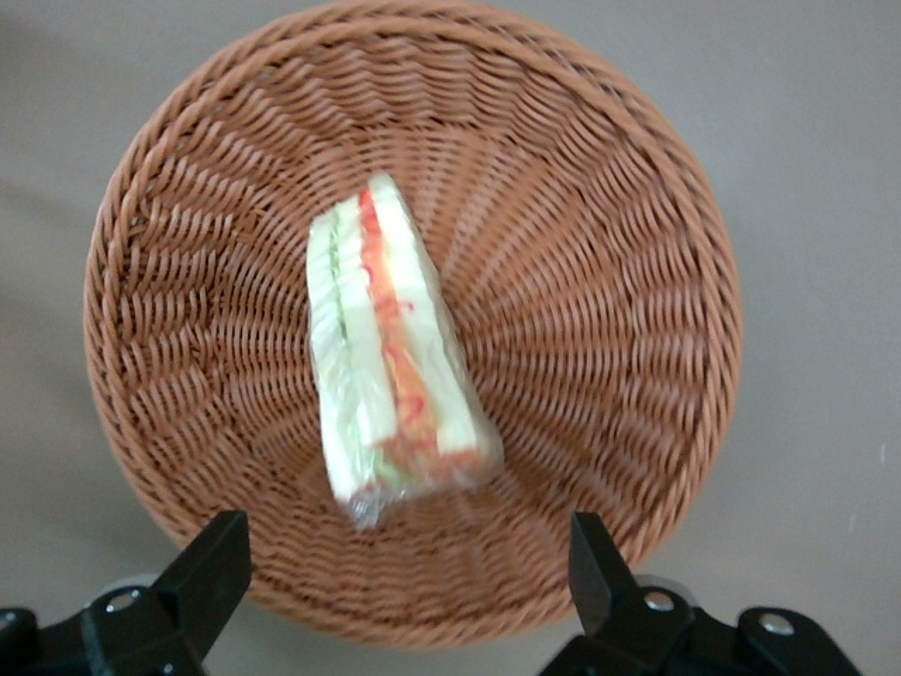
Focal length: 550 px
> After exchanging the two side halves of this picture, would the left half contain the part of the basket @ [618, 282]?
(1) yes
(2) no
1
> Turning the image 90 degrees counterclockwise, in which half would the basket @ [618, 282] land, top or bottom?
(1) top
(2) bottom
1
